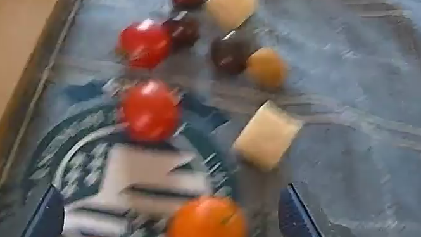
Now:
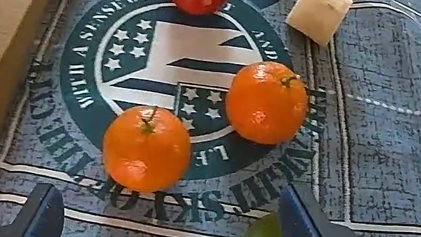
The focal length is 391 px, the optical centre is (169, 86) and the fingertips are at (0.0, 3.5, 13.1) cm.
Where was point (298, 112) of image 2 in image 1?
out of view
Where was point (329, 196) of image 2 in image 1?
out of view
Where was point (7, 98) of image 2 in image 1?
out of view
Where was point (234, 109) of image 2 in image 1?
out of view
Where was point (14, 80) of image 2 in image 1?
out of view
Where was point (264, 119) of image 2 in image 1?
out of view
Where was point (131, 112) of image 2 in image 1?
out of view
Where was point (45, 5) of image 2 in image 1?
[9, 125]
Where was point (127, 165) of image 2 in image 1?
out of view
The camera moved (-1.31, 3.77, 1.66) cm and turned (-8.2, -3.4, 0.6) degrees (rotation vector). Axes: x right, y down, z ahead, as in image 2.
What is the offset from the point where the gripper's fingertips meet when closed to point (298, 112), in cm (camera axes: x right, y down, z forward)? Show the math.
Match in image 1: out of view, so can't triangulate
Depth ≈ 15.8 cm
Right of the camera ≈ 5.4 cm
Down from the camera ≈ 1.1 cm
From the fingertips = (right, down, depth) − fingertips = (5.4, 1.1, 15.8) − (0.0, 3.5, 13.1) = (5.4, -2.4, 2.7) cm
Between the fingers? no
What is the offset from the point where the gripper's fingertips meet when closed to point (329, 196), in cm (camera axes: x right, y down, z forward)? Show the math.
Match in image 1: out of view, so can't triangulate
Depth ≈ 16.2 cm
Right of the camera ≈ 7.2 cm
Down from the camera ≈ 5.0 cm
From the fingertips = (right, down, depth) − fingertips = (7.2, 5.0, 16.2) − (0.0, 3.5, 13.1) = (7.2, 1.5, 3.1) cm
Between the fingers? no
